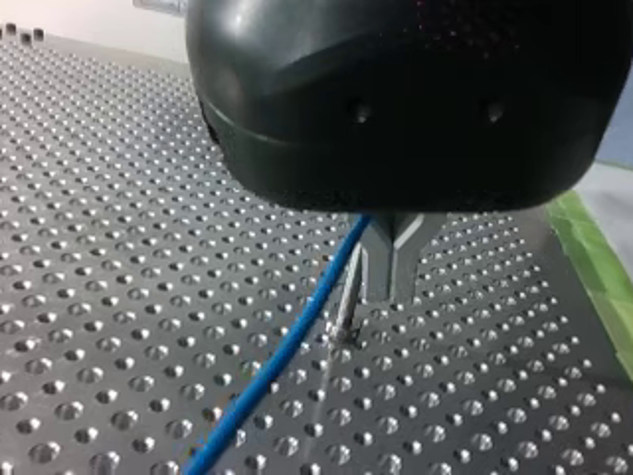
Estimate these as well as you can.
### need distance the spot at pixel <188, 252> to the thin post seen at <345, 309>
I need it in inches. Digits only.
4.0

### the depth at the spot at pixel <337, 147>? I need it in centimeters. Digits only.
8.6

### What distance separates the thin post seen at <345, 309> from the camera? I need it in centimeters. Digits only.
28.8

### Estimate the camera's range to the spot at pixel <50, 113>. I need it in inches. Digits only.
19.0

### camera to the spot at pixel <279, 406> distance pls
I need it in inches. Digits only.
9.6

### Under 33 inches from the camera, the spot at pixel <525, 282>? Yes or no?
Yes

